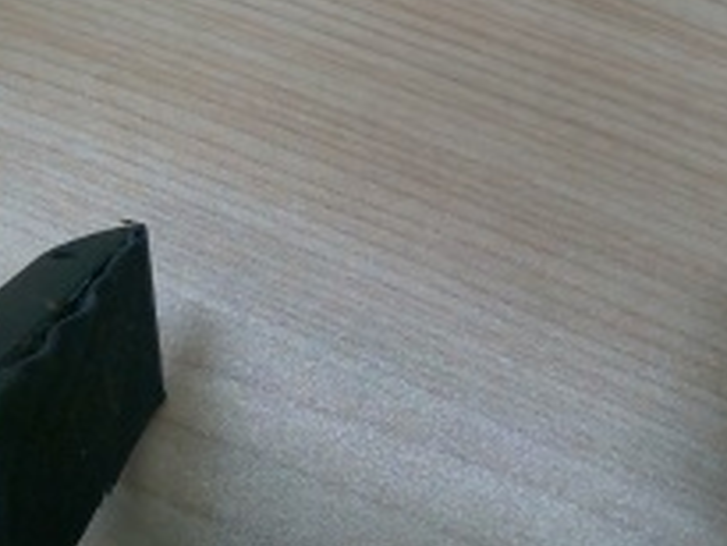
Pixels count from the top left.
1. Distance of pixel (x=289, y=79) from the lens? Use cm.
It's roughly 12.0 cm from the lens.
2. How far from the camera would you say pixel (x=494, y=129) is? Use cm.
I'd say 11.5 cm.
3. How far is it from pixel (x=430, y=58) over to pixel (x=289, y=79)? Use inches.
Roughly 0.9 in.
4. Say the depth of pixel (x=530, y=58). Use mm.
I'd say 119 mm.
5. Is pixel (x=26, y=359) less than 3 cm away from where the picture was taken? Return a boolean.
False
